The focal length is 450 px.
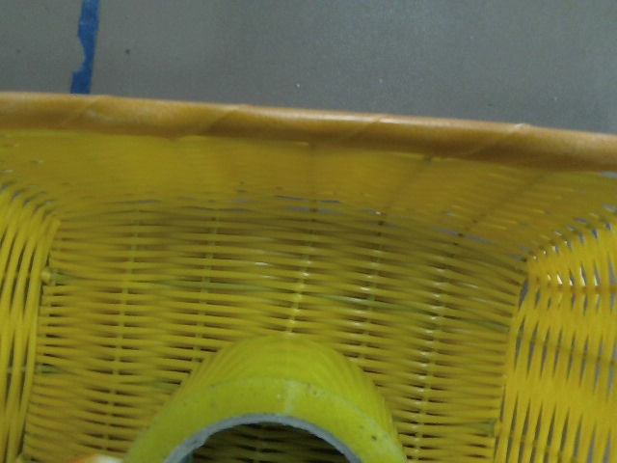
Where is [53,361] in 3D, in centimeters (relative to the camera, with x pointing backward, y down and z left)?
(-20.2, 6.0, 11.7)

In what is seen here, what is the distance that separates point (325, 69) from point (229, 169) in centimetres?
7.5

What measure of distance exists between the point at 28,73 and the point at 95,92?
35mm

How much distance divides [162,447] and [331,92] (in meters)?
0.16

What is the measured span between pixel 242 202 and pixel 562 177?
123mm

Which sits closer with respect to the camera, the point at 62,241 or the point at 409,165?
the point at 409,165

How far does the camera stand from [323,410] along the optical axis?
0.15 m

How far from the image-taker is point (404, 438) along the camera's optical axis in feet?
0.64

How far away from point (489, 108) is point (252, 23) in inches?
4.61

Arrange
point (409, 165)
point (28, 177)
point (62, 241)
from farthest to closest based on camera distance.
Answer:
1. point (62, 241)
2. point (28, 177)
3. point (409, 165)

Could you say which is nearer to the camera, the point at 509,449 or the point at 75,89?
the point at 509,449

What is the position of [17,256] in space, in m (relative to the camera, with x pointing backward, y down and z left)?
(-0.193, 0.011, 0.127)

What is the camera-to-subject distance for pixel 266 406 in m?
0.15

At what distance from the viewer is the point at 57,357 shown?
20.2cm

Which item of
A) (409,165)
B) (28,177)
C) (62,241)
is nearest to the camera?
(409,165)

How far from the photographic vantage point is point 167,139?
0.488ft

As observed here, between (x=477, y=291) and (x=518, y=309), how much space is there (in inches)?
0.73

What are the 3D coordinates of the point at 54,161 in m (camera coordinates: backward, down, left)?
(-0.170, -0.026, 0.097)

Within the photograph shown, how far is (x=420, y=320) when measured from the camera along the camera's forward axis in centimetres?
19.7

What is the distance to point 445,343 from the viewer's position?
0.20 metres

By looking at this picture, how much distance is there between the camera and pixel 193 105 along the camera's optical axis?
0.14m

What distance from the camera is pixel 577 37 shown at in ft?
0.67

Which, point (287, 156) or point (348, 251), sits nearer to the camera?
point (287, 156)
